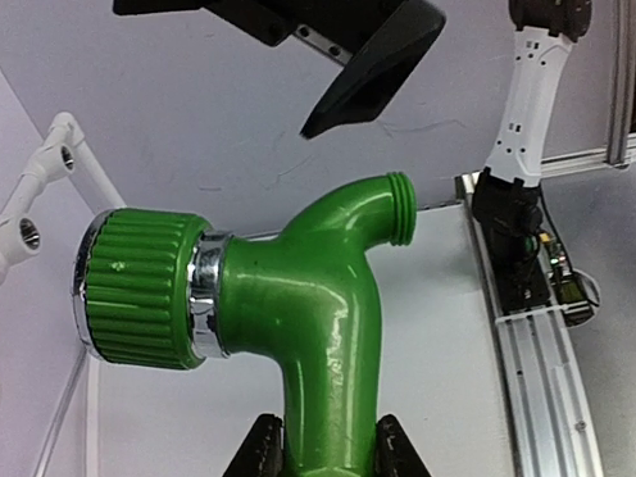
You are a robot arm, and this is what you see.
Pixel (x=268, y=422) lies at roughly 9.0 centimetres from the camera.
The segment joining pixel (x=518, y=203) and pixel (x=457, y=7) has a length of 29.0 centimetres.
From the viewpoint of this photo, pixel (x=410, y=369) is 55.0 centimetres away.
